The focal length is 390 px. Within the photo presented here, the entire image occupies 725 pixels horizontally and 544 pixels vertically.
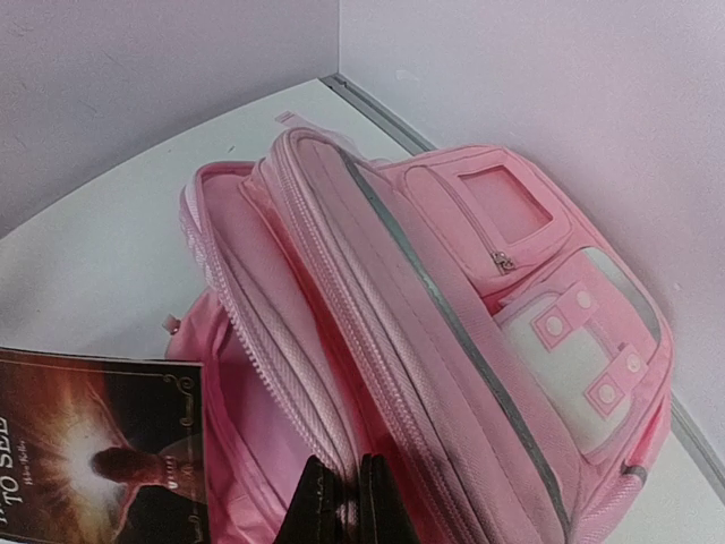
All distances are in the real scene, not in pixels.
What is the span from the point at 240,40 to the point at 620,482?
70.3 cm

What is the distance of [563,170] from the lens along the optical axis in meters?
0.367

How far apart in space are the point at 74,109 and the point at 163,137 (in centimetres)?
15.9

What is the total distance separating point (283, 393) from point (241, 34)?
1.892 ft

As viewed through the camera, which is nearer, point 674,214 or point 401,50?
point 674,214

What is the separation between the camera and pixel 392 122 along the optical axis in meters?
0.574

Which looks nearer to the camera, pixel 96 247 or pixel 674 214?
pixel 674 214

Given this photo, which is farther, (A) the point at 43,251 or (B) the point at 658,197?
(A) the point at 43,251

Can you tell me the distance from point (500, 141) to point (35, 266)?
2.022ft

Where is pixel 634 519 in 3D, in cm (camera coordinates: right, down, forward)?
(28.0, 24.7, 26.5)

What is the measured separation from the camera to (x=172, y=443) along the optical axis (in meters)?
0.217

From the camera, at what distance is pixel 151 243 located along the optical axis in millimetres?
422

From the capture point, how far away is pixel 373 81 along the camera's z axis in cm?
58.5

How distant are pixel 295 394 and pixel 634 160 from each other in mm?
360

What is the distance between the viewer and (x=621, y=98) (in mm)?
267

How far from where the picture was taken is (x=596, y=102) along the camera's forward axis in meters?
0.291

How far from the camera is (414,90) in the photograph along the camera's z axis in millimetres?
513

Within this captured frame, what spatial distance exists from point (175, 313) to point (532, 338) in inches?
13.32

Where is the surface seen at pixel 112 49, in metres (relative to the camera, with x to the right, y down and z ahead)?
(-0.317, -0.293, 0.385)

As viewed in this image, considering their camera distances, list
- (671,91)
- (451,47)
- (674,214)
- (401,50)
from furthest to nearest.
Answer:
(401,50), (451,47), (674,214), (671,91)

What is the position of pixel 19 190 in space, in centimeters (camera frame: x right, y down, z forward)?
(-49.7, -12.2, 42.3)

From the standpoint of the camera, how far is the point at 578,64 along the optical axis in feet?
0.934

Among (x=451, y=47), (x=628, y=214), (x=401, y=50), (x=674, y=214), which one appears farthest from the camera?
(x=401, y=50)
